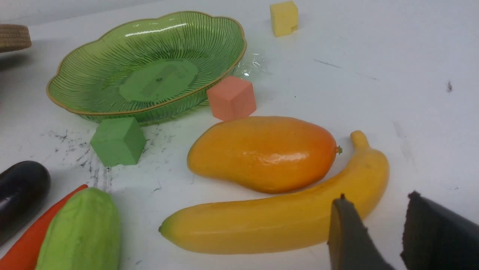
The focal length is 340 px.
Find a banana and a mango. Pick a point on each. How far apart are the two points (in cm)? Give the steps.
Banana: at (269, 219), depth ≈ 22.7 cm
Mango: at (262, 152), depth ≈ 25.7 cm
Gap in the image plane ≈ 4.4 cm
Depth gap = 25.7 − 22.7 = 3.0 cm
Total distance = √(gap in the image plane² + depth gap²) = √(4.4² + 3.0²) = 5.3 cm
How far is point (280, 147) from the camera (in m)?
0.256
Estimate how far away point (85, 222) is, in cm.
24.2
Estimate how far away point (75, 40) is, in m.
0.625
